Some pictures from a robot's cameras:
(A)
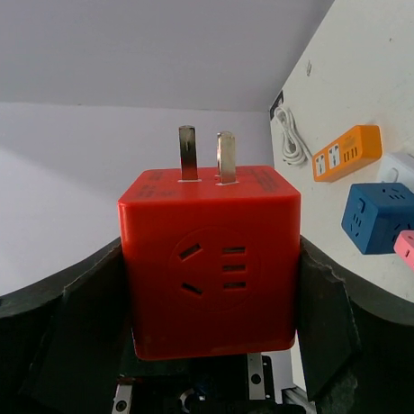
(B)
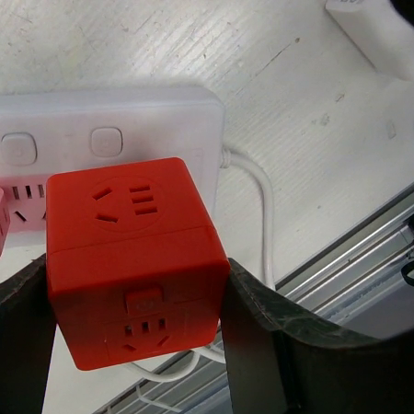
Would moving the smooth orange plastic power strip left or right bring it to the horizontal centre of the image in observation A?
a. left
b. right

a.

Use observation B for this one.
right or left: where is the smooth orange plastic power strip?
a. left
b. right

a.

